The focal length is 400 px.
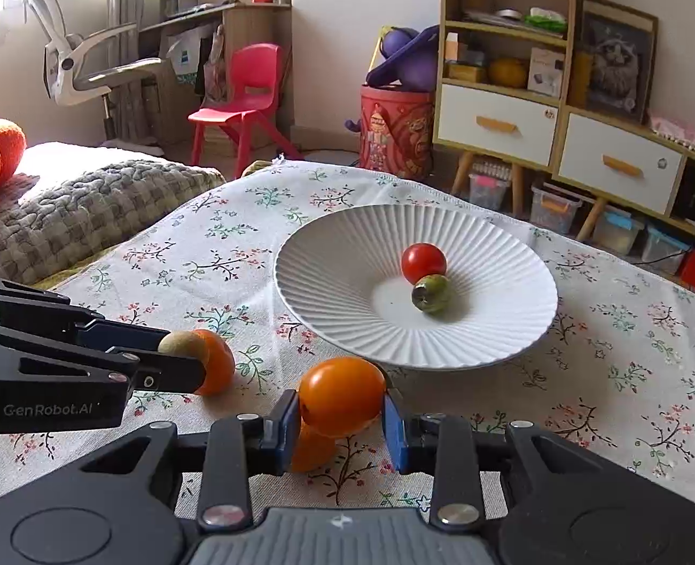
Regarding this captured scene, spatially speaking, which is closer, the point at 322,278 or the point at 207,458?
the point at 207,458

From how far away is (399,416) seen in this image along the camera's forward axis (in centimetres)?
10.4

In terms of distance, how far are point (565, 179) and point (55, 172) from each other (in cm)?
120.7

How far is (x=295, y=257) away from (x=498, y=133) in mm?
999

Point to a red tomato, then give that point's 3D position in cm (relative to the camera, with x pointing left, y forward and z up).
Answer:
(424, 262), at (-6.0, 30.7, 1.6)

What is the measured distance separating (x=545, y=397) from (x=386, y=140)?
1164mm

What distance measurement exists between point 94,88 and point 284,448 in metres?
1.745

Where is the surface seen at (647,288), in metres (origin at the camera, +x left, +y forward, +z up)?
(-0.336, 0.352, -0.001)

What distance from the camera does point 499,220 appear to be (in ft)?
1.433

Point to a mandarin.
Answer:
(217, 360)

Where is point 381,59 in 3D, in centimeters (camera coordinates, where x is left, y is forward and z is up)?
(-11.8, 121.4, 77.0)

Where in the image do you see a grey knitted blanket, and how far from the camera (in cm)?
(76, 209), 37.6 cm

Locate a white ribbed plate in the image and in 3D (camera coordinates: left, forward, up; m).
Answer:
[337, 241], at (0.008, 0.336, 0.034)

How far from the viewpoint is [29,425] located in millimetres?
80

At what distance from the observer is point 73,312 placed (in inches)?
6.25

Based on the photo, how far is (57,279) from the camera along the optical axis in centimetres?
32.8

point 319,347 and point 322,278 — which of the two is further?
point 322,278

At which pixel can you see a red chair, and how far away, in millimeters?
(242, 98), 1455 millimeters

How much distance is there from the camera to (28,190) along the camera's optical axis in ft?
1.242

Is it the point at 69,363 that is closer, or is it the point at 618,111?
the point at 69,363

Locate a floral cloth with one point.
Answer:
(637, 370)

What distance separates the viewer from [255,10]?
4.591ft

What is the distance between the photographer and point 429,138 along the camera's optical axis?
129.2 cm
